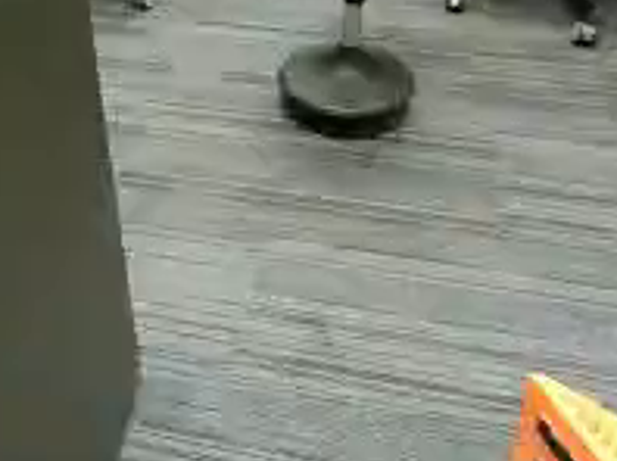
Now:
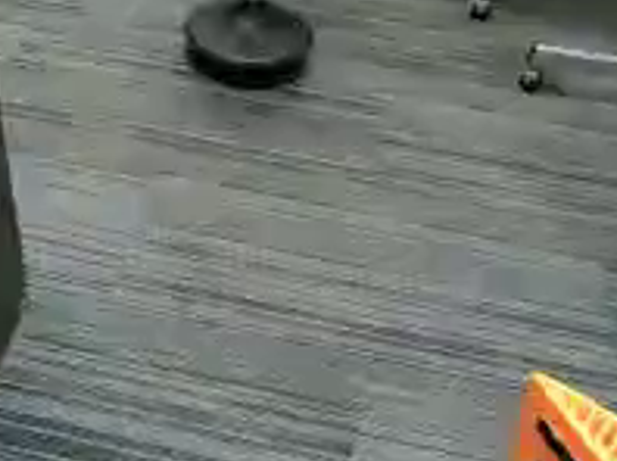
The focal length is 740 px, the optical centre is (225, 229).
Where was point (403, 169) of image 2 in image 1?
[526, 218]
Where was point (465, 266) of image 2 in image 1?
[611, 325]
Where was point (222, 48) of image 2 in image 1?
[319, 98]
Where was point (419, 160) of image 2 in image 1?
[542, 207]
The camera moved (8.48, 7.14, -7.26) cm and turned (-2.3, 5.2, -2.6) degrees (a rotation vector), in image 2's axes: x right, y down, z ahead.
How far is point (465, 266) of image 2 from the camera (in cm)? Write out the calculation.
In image 1: (611, 325)
Lens distortion: small
Corrected for the turn = (611, 325) rotated by (2.3, -5.2, 2.6) degrees = (524, 307)
Shift in x = 524 - 465 = 59 px
Pixels from centre = 524 - 225 = 299 px
Depth = (focal length × move right - pixels from centre × move ahead) / shift = (740 × 8.48 - 299 × (-7.26)) / 59 = (6275.2 - (-2170.74)) / 59 = 8445.94 / 59 = 143.2 cm
